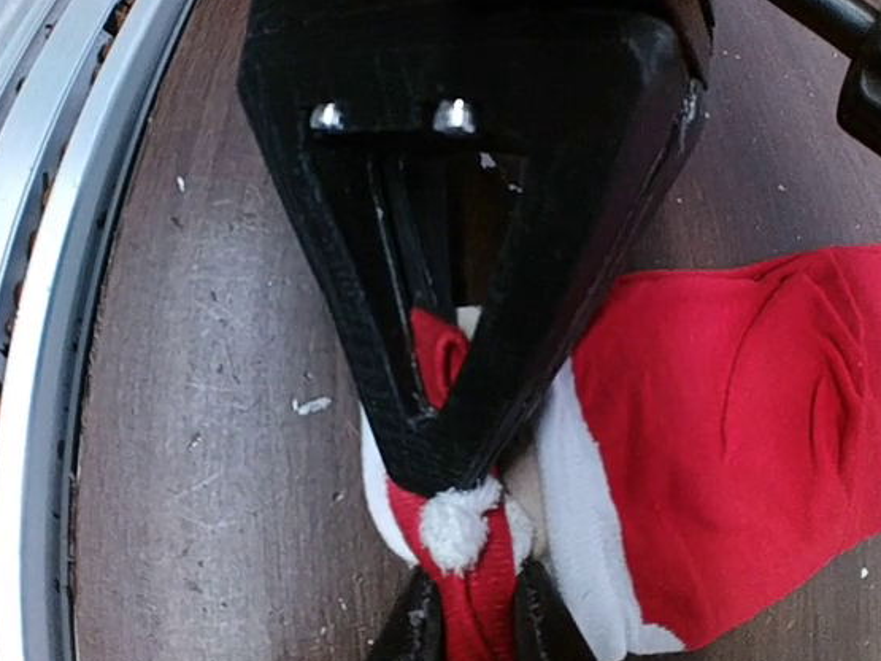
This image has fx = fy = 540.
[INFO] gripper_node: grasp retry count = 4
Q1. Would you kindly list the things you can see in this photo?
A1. I can see a black gripper, red and white fabric, a small fluffy white ball, curved silvery metal strips and a dark brown surface.

Q2. Describe the move, relative to the hand, that would put the fingertips at the metal rail @ <32, 237>.
A2. 11.6 centimetres left, 5.8 centimetres up, 4.3 centimetres forward

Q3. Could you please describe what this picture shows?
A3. A black gripper is over red and white fabric with a fluffy white ball, on a scuffed dark brown surface beside curved silvery metal strips.

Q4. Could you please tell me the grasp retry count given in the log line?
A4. 4

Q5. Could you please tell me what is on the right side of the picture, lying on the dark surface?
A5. Red fabric with white trim

